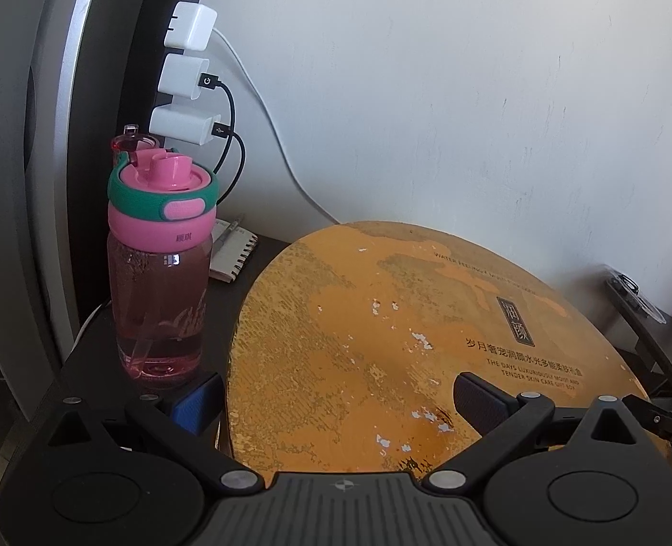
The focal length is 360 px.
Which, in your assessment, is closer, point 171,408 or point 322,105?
point 171,408

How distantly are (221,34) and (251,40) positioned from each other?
0.039m

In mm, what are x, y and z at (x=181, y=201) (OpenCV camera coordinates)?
(-80, -38, 171)

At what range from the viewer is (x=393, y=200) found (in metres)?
0.462

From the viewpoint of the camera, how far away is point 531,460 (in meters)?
0.058

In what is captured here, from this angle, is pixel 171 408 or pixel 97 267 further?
pixel 97 267

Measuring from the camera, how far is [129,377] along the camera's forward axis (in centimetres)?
24.1

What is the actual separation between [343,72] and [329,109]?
0.163 feet

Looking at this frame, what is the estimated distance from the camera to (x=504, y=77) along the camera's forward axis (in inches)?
14.31

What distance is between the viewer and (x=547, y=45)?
33.0 centimetres

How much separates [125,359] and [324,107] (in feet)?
1.139

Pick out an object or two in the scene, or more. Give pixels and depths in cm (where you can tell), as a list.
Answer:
- spiral notebook (234, 251): 40.7 cm
- pink water bottle (159, 280)
- large round orange gift box (389, 328)

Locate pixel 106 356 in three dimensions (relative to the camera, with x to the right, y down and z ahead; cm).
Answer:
(-19.2, 6.7, 24.7)

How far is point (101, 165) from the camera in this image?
0.300 meters

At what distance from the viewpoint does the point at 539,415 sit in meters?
0.079

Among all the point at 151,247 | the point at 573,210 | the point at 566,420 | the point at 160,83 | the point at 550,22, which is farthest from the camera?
the point at 573,210

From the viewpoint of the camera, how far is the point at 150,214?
6.55 inches

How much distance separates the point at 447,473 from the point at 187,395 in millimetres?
83
